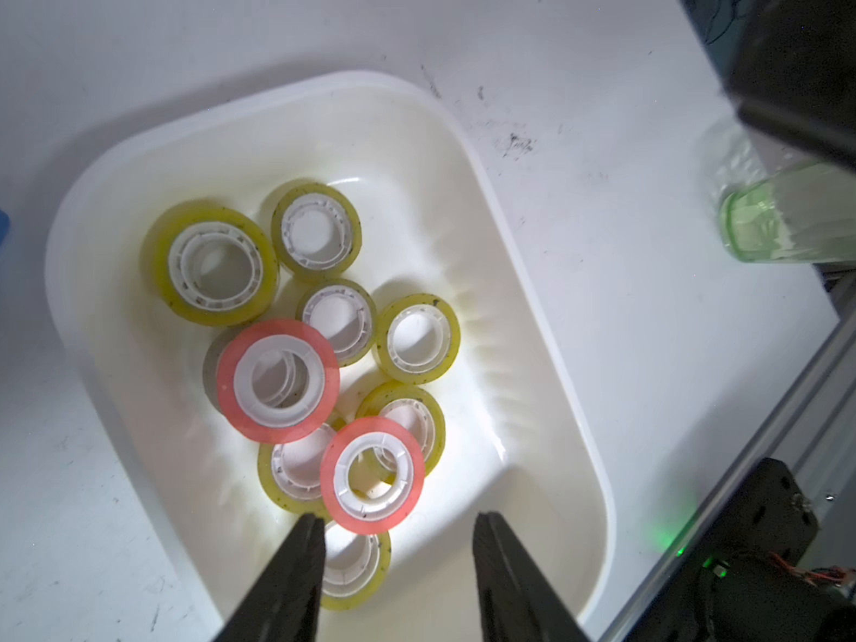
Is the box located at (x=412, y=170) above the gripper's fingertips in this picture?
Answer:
yes
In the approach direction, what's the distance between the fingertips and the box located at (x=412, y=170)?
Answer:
14 centimetres
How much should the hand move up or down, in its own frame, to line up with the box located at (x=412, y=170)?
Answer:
7 centimetres up
